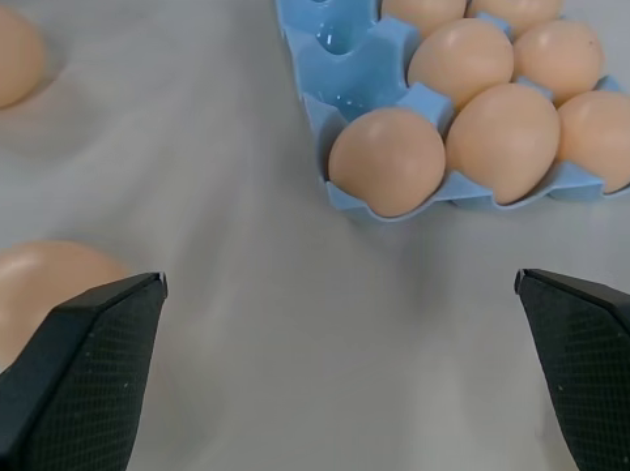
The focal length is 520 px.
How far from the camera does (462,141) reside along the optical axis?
198mm

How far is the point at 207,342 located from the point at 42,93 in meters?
0.161

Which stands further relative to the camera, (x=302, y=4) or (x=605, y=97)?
(x=302, y=4)

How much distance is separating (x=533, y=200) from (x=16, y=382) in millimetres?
207

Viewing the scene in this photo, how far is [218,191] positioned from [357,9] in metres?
0.125

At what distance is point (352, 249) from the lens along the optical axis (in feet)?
0.657

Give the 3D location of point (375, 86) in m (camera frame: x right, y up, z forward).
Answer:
(0.029, 0.070, 0.245)

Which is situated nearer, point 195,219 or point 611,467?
point 611,467

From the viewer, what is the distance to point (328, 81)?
243 mm

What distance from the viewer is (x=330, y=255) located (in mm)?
199

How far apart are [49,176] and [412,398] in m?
0.170

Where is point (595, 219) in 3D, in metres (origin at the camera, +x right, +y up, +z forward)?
(0.117, 0.007, 0.214)

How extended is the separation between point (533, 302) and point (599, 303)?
0.022 meters

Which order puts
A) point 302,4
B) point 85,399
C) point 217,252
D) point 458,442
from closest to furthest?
point 85,399 < point 458,442 < point 217,252 < point 302,4

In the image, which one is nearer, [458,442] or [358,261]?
[458,442]

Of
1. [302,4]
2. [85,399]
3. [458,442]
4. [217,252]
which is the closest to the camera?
[85,399]

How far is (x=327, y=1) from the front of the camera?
0.272 m

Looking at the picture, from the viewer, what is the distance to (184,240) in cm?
19.9

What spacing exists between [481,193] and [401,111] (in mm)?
44

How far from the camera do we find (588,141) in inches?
7.78

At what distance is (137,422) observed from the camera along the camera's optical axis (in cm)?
8.7

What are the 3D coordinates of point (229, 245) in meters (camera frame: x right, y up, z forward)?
(-0.033, -0.004, 0.199)

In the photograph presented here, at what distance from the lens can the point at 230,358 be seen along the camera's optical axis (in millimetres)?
166
